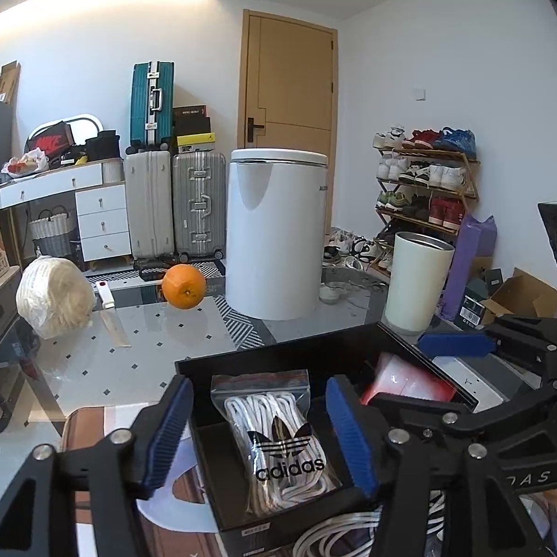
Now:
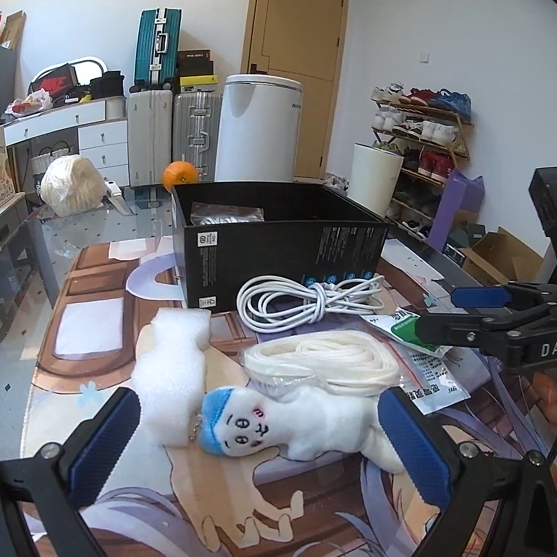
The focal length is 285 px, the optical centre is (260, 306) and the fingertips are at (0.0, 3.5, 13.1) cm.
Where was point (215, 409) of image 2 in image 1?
out of view
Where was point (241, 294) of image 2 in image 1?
[299, 544]
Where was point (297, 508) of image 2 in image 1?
out of view
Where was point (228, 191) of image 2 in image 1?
[260, 358]
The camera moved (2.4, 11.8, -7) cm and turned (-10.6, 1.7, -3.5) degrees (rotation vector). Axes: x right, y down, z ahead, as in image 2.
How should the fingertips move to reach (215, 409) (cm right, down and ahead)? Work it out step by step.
In image 1: out of view, so can't triangulate
Estimated depth: about 12.5 cm
Right of the camera: about -2.1 cm
Down from the camera: about 4.8 cm
Offset = (right, down, depth) - fingertips = (-2.1, 4.8, 12.5) - (0.0, 3.5, 13.1) = (-2.1, 1.3, -0.6) cm
Would the fingertips close on that exact spot? maybe
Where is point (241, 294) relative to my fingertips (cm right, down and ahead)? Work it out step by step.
In image 1: (299, 544)
Lens distortion: too large to triangulate
Estimated depth: about 20.8 cm
Right of the camera = (x - centre x) * depth / focal length = (241 - 260) * 20.8 / 285 = -1.4 cm
Down from the camera = (y - centre y) * depth / focal length = (294 - 306) * 20.8 / 285 = -0.9 cm
Offset = (right, down, depth) - fingertips = (-1.4, -0.9, 20.8) - (0.0, 3.5, 13.1) = (-1.4, -4.4, 7.7) cm
Would the fingertips close on that exact spot? no
